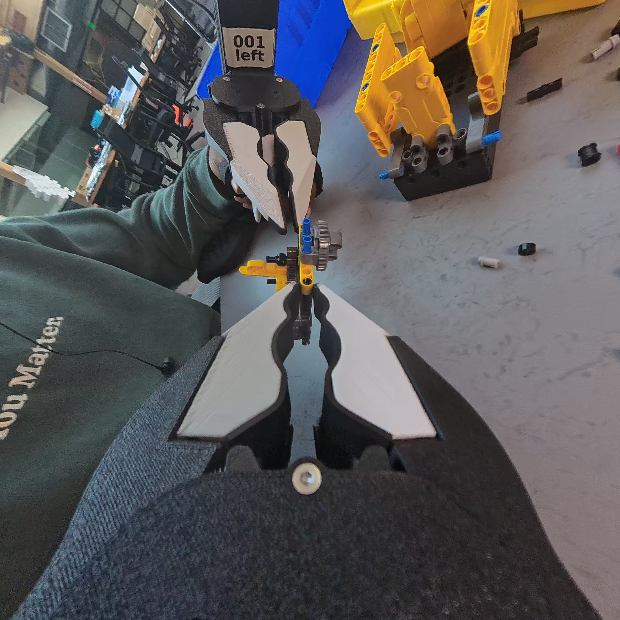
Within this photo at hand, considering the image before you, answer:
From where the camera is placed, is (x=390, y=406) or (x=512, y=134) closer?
(x=390, y=406)

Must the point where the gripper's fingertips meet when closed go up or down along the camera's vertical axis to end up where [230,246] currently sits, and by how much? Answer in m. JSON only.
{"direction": "up", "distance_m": 0.074}

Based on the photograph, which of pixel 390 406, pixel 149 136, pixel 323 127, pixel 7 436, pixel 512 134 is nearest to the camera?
pixel 390 406

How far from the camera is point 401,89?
0.144 meters

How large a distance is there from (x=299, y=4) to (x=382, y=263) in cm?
32.6

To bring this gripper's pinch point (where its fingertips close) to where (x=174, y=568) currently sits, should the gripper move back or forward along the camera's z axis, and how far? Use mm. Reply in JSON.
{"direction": "back", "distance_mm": 112}

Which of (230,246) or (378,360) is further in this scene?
(230,246)

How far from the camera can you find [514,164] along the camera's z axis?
0.162 metres

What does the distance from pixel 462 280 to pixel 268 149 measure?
19.2cm

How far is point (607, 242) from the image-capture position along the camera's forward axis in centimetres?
12.4

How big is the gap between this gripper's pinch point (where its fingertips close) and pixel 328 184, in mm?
183

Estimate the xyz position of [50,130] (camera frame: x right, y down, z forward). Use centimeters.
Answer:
(-461.6, -318.2, 462.2)

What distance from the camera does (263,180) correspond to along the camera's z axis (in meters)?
0.180

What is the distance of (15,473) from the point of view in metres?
0.189

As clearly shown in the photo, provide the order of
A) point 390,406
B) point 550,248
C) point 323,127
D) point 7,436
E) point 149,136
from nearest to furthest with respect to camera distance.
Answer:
point 390,406
point 550,248
point 7,436
point 323,127
point 149,136

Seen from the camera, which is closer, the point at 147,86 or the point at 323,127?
the point at 323,127

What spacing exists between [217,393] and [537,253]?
173 mm

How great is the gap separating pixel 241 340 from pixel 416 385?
0.059 m

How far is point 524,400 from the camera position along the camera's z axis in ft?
0.418

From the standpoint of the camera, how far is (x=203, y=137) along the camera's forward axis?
356.8 cm

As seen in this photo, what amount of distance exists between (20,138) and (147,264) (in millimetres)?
6699

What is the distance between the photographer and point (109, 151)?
2409 mm

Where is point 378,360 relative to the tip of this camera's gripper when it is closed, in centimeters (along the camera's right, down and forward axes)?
(2.2, 3.1, -6.8)

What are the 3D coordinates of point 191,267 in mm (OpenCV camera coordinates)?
(-204, -74, 448)

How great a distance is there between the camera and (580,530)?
105mm

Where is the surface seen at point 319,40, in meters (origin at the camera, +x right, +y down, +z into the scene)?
(0.012, -0.334, 0.322)

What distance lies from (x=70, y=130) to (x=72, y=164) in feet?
2.686
